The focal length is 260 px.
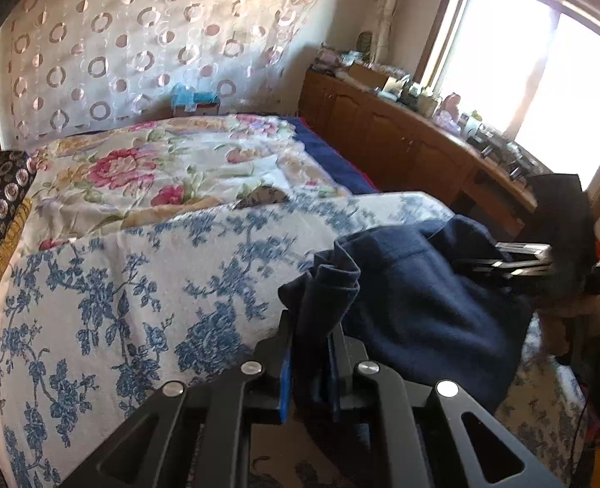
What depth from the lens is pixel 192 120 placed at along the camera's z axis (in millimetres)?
1012

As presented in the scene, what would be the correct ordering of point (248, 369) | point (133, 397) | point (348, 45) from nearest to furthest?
point (248, 369), point (133, 397), point (348, 45)

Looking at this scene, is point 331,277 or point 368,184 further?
point 368,184

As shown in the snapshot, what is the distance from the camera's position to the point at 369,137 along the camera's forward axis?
148.2 centimetres

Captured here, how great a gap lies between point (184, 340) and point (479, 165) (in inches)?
50.99

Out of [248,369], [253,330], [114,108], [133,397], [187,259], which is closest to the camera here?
[248,369]

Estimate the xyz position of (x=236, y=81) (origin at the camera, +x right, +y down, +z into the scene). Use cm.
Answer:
(-47.0, -118.1, 156.4)

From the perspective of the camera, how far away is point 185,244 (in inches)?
7.67

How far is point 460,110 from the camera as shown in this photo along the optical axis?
1180mm

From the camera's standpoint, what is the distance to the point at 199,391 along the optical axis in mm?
66

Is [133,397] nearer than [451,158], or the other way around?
[133,397]

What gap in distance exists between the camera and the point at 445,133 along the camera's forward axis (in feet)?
3.65

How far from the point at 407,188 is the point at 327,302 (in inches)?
56.13

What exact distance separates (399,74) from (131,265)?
6.225ft

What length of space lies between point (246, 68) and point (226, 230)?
184.3 cm

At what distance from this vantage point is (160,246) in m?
0.19

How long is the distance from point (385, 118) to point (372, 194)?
30.14 inches

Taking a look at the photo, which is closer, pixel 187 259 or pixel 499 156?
pixel 187 259

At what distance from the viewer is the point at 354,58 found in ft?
4.86

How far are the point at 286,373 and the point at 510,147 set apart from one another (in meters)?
1.63

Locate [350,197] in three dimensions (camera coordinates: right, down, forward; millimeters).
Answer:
(60, -55, 299)

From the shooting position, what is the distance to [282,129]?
1.16 metres

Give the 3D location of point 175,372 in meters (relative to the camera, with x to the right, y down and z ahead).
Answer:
(-0.075, 0.075, 0.126)
